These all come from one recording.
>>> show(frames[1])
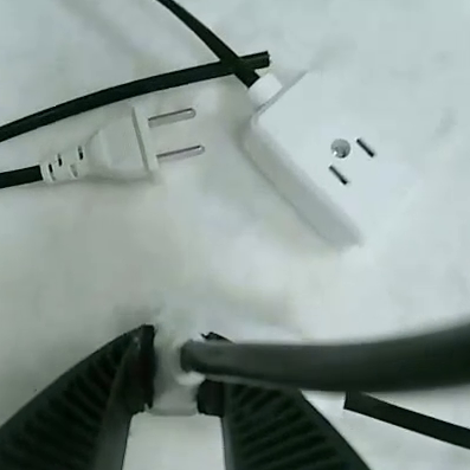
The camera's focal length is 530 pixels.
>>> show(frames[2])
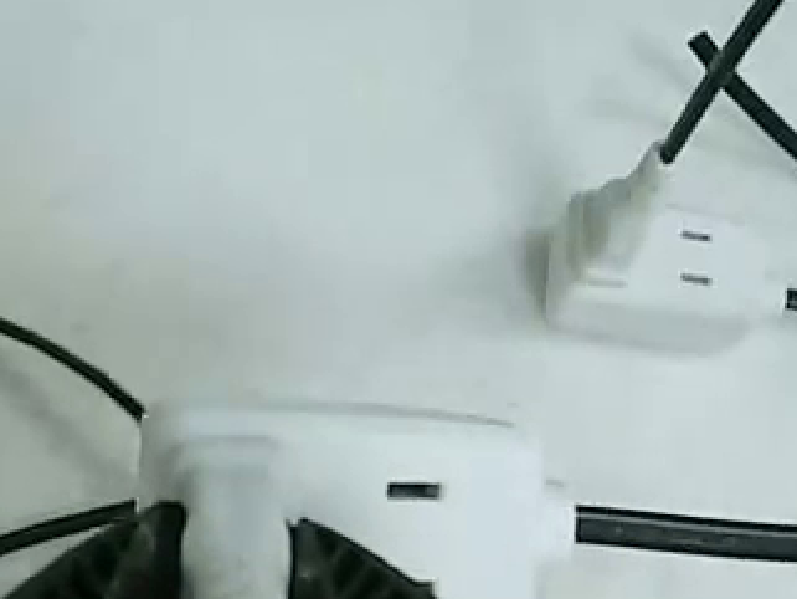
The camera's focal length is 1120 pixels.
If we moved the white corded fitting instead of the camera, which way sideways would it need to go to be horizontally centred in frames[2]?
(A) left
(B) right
A
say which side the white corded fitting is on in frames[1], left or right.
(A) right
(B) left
B
